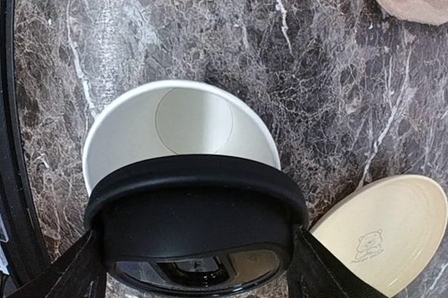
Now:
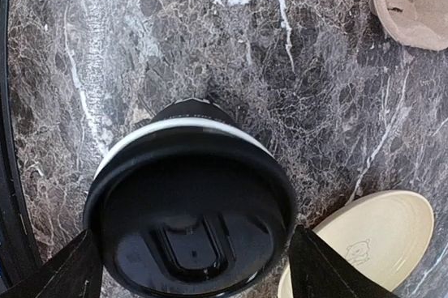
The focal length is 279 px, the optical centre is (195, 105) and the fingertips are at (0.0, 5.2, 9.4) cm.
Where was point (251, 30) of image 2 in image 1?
[246, 14]
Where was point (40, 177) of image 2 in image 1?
[46, 169]
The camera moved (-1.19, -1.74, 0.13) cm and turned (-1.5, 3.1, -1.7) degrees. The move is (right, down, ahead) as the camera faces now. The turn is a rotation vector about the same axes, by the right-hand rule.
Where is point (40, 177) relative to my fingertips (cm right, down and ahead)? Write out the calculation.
In image 1: (46, 169)
Lens distortion: too large to triangulate
Depth ~ 23.1 cm
Right of the camera ~ -14.7 cm
Down from the camera ~ 6.9 cm
Offset = (right, down, depth) - fingertips = (-14.7, 6.9, 23.1) - (0.0, 5.2, 9.4) = (-14.7, 1.7, 13.7) cm
If I closed now, would that point be between the fingertips? no
